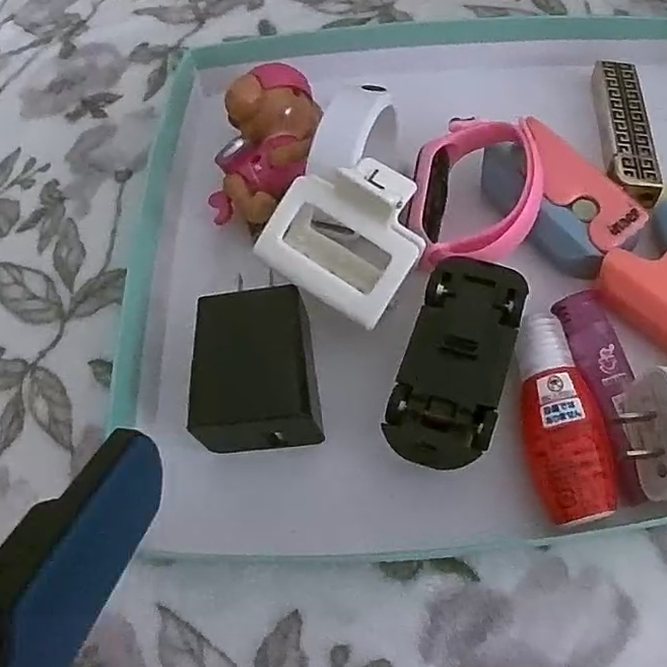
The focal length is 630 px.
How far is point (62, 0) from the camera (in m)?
0.374
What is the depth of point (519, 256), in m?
0.247
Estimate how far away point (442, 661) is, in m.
0.169
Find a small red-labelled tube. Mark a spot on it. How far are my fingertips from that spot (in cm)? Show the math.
Where the fingertips would meet: at (419, 423), depth ~ 12.9 cm
Small red-labelled tube: at (563, 426), depth ~ 19.0 cm
Ahead = object depth - fingertip depth = 19.0 - 12.9 = 6.1 cm
Right of the fingertips ~ 4.7 cm
Down from the fingertips ~ 2.0 cm
Total distance = sqrt(ahead**2 + right**2 + down**2) = sqrt(6.1**2 + 4.7**2 + 2.0**2) = 8.0 cm
